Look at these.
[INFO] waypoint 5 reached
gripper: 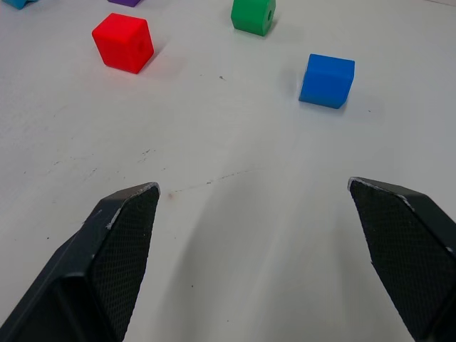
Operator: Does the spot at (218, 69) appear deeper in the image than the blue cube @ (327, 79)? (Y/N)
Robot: Y.
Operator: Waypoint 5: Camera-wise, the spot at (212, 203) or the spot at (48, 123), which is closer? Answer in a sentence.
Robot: Out of the spot at (212, 203) and the spot at (48, 123), closest to the camera is the spot at (212, 203).
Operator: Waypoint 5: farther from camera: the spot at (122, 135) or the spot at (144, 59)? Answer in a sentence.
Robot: Comparing the spot at (144, 59) and the spot at (122, 135), the more distant object is the spot at (144, 59).
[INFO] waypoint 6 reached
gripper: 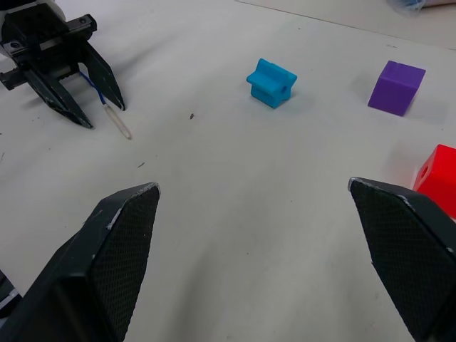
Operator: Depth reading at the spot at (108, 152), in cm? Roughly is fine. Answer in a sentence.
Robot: From the lens, the spot at (108, 152) is about 22cm away.
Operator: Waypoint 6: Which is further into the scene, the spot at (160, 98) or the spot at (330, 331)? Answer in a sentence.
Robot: Ranking the spot at (160, 98) and the spot at (330, 331) by depth, the farther comes out as the spot at (160, 98).
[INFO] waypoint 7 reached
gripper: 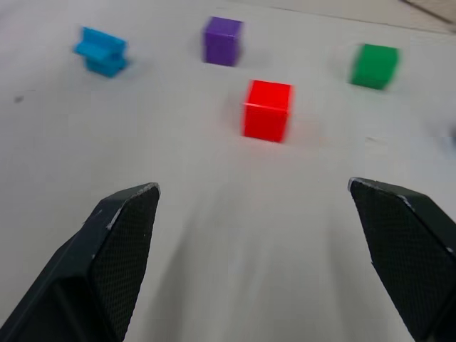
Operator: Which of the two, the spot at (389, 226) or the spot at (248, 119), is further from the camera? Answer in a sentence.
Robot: Between the spot at (389, 226) and the spot at (248, 119), the more distant from the lens is the spot at (248, 119).
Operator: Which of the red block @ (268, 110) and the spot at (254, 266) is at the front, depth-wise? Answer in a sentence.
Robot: Between the red block @ (268, 110) and the spot at (254, 266), the one that comes first in depth is the spot at (254, 266).
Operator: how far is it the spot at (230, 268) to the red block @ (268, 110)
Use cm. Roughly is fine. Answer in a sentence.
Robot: The spot at (230, 268) and the red block @ (268, 110) are 10cm apart.
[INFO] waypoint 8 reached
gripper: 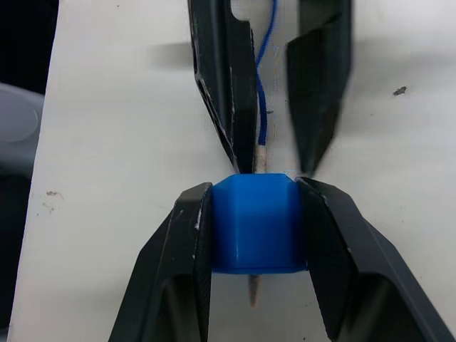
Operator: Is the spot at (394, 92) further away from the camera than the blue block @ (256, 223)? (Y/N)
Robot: Y.
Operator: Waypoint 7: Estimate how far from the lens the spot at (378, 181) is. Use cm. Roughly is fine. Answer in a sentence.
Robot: The range from the camera to the spot at (378, 181) is 9cm.
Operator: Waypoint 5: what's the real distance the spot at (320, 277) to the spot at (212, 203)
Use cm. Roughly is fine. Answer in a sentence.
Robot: As the crow flies, the spot at (320, 277) to the spot at (212, 203) is 6cm.
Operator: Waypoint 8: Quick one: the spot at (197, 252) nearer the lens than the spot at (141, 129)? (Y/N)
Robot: Y.
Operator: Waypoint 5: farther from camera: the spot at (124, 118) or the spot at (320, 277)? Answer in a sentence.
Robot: Between the spot at (124, 118) and the spot at (320, 277), the greater distance from the camera belongs to the spot at (124, 118).
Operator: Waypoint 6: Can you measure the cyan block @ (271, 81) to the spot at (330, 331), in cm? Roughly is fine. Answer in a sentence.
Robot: Going straight from the cyan block @ (271, 81) to the spot at (330, 331) covers 18cm.
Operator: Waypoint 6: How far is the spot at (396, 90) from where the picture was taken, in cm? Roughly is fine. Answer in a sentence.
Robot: The spot at (396, 90) lies at roughly 22cm from the camera.
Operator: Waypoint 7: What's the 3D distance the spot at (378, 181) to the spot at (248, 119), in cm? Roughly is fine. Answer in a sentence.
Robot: The vector from the spot at (378, 181) to the spot at (248, 119) has a length of 11cm.
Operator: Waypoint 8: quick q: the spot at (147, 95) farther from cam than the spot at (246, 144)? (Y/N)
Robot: Y.
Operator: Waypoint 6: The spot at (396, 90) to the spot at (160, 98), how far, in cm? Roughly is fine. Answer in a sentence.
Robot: The spot at (396, 90) and the spot at (160, 98) are 20cm apart.
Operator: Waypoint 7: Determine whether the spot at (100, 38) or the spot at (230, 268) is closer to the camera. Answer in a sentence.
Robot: Comparing the spot at (100, 38) and the spot at (230, 268), the smaller distance from the camera belongs to the spot at (230, 268).
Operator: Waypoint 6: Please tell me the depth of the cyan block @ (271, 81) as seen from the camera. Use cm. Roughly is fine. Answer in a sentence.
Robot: Relative to the camera, the cyan block @ (271, 81) sits at a depth of 23cm.
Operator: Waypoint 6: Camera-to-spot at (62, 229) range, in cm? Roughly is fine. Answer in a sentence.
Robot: The spot at (62, 229) is at a depth of 18cm.
